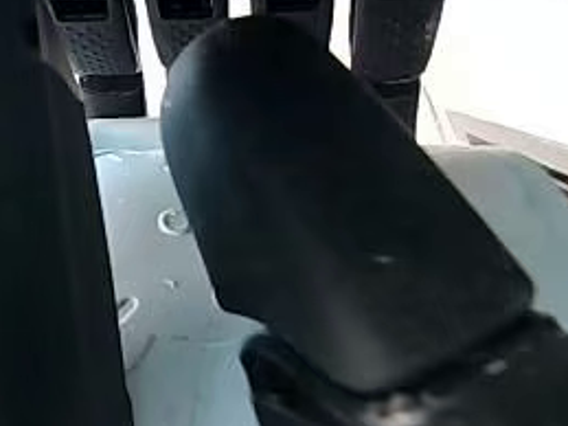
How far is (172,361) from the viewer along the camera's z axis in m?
0.081

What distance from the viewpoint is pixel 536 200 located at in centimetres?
9.9

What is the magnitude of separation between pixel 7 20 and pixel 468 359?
4.8cm

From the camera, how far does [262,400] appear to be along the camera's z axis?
6.9 cm

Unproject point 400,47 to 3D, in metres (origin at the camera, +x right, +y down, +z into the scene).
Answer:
(0.021, -0.031, 0.123)

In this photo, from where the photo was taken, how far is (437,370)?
2.33 inches

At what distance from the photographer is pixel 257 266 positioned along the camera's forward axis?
0.215 feet

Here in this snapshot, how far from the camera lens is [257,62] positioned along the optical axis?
0.238 feet

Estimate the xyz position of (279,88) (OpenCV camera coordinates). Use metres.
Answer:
(-0.001, -0.013, 0.070)

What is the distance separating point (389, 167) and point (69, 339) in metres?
0.035

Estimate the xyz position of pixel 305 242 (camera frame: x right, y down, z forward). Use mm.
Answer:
(2, 3, 62)

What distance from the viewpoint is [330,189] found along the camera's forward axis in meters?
0.064

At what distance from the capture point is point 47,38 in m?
0.059

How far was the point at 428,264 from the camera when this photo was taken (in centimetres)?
6.1

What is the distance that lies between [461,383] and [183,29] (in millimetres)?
83
